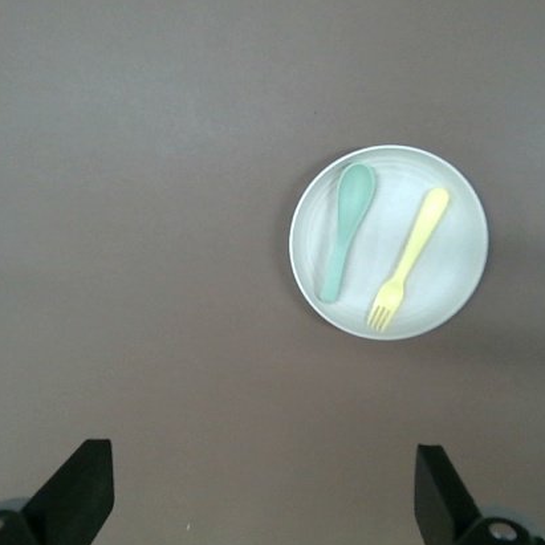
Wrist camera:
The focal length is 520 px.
Q1. Tell me the width of the plate in the real world. Answer in centimeters. Round it.
A1. 21cm

Q2. Range to the spoon, in centimeters? Round it.
A2. 52cm

Q3. The fork near (389, 299) from the plate near (442, 283), distance, in centimeters? Round it.
A3. 6cm

